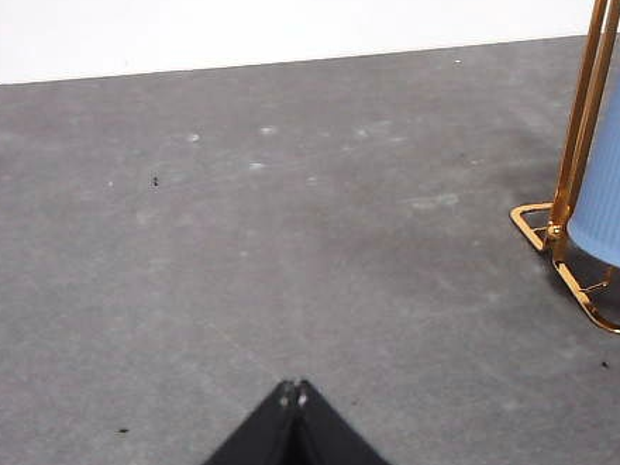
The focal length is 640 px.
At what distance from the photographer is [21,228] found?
42.0 cm

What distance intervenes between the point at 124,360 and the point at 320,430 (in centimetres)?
22.7

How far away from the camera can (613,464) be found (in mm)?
248

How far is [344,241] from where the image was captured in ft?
1.299

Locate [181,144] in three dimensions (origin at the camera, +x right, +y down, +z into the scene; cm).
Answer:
(-10.7, -7.3, 53.3)

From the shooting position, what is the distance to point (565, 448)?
0.255 m

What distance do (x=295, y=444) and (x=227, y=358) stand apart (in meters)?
0.203

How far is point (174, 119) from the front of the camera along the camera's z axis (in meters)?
0.582

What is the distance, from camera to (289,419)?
109mm

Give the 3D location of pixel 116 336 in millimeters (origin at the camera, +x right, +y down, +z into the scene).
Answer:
(-100, 53, 324)

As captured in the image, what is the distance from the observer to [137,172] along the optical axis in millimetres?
490

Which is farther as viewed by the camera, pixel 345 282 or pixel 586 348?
pixel 345 282

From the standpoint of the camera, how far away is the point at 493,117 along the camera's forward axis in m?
0.556

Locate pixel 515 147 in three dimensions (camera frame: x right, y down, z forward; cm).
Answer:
(15.8, -6.5, 50.3)

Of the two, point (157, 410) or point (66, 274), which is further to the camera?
point (66, 274)

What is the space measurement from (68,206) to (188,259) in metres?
0.119

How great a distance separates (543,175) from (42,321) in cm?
34.3

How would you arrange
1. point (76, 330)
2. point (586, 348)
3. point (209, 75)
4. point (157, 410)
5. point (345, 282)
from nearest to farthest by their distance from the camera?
point (157, 410) → point (586, 348) → point (76, 330) → point (345, 282) → point (209, 75)

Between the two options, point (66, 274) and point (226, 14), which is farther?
point (226, 14)

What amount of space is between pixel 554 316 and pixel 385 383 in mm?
101

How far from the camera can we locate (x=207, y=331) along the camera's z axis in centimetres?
32.5

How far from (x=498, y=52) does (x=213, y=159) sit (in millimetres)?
367

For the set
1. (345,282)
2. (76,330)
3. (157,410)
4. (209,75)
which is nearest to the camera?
(157,410)
